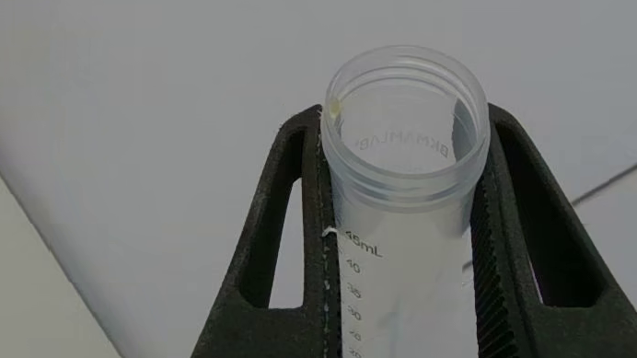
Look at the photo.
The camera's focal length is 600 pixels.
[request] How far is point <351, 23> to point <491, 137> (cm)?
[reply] My estimate is 25.7 centimeters.
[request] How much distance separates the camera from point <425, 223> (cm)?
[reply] About 15.1 centimeters from the camera.
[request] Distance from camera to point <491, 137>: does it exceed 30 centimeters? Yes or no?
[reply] No.
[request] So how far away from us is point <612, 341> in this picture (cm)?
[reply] I'd estimate 10.3 centimeters.
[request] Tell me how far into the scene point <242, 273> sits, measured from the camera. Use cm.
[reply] Its depth is about 12.5 centimeters.
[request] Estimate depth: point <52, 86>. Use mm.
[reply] Maybe 480 millimeters.
